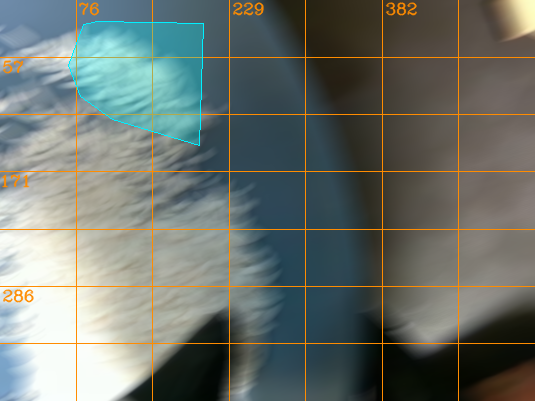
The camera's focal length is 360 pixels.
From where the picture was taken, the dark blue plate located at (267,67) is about 9.3 cm away.
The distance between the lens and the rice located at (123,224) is 11.1 cm.
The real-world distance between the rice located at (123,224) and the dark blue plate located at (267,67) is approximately 6.2 cm.
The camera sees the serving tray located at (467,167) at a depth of 10.1 cm.
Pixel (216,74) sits 10.1 cm from the camera.
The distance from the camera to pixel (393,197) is 10.5 cm.
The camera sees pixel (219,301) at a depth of 10.8 cm.
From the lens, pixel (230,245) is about 10.7 cm away.
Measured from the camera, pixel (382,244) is 10.7 cm away.
